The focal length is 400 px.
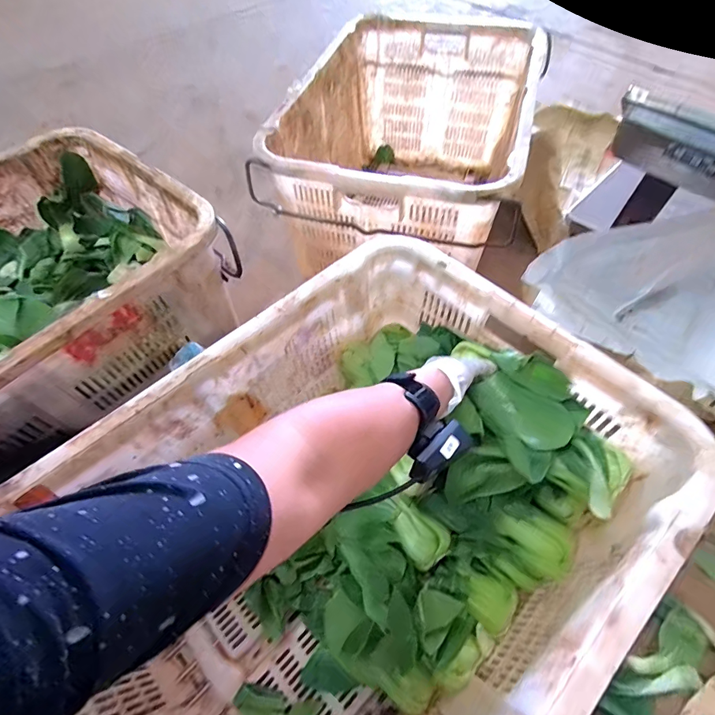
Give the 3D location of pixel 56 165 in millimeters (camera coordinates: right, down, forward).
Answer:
(-581, -371, 780)

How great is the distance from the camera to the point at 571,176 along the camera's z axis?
1.166 metres

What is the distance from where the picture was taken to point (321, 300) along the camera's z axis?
54.5 cm

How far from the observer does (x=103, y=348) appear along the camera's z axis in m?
0.567

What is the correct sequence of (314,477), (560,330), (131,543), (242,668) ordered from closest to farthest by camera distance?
(131,543)
(314,477)
(560,330)
(242,668)

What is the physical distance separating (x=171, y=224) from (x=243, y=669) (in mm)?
748

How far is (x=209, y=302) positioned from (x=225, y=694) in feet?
1.966

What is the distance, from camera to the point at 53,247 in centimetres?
73.2

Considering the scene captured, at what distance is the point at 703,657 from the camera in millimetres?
572

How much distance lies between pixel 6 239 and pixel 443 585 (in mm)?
943

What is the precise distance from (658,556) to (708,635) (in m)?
0.428

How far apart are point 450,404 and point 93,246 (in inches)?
29.04

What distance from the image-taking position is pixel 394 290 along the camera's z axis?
0.625 meters

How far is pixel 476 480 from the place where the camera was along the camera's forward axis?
19.62 inches

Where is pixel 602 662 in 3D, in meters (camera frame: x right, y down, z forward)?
(0.186, 0.232, 0.304)

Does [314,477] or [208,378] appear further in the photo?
[208,378]

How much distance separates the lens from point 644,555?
0.346 meters

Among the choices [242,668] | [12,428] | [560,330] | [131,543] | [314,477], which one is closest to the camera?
[131,543]

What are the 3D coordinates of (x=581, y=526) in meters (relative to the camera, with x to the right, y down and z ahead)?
(0.287, 0.216, 0.515)

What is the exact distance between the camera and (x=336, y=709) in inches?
21.84

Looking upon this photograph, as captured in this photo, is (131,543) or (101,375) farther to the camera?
(101,375)

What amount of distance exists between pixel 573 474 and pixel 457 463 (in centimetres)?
13.0

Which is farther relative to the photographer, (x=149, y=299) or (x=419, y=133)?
(x=419, y=133)
